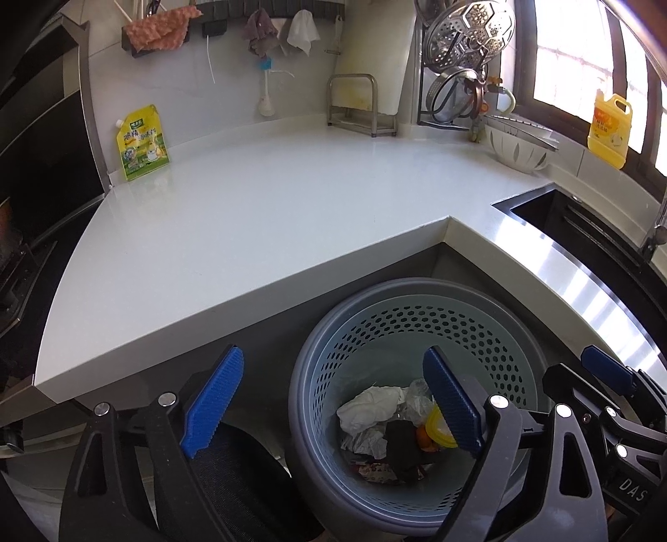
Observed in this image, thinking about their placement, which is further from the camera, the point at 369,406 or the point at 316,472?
the point at 369,406

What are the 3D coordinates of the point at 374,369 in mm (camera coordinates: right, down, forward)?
(62, 139, 374)

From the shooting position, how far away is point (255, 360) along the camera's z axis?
242mm

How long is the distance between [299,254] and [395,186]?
18.9cm

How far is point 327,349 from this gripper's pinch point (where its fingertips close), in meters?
0.13

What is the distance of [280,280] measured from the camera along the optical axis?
19.3 cm

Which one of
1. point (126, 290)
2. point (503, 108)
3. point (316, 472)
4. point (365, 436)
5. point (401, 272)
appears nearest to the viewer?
point (316, 472)

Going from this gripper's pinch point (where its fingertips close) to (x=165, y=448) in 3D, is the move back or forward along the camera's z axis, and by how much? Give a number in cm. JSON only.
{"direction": "back", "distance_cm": 8.5}

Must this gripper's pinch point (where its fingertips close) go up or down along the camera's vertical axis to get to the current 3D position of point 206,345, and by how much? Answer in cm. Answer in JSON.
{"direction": "down", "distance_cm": 2.1}

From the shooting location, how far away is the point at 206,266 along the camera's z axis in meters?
0.20

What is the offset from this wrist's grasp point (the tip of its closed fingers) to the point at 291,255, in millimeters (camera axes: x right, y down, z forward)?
(-36, -55, 82)

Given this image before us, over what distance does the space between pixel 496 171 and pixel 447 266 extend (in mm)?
311

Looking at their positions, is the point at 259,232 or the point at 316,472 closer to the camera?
the point at 316,472

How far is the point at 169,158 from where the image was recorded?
1.659 feet

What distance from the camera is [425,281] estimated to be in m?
0.28

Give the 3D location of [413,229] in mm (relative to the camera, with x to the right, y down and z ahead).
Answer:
(80, -50, 245)

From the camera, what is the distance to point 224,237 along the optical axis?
237 millimetres

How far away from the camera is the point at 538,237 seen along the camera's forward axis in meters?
0.24

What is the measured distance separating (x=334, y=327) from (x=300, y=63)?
709 millimetres

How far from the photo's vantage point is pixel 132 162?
43.6 cm

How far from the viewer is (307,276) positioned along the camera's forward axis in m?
0.21

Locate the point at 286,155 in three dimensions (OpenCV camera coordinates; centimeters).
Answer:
(-9.0, -23.4, 43.9)

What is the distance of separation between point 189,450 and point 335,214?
9.69 inches

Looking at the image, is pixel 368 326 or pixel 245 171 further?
pixel 245 171

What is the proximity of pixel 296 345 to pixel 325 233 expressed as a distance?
122 mm

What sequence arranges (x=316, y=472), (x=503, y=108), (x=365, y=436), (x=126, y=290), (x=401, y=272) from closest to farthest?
(x=316, y=472), (x=126, y=290), (x=401, y=272), (x=365, y=436), (x=503, y=108)

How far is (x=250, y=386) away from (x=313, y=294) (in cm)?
13.6
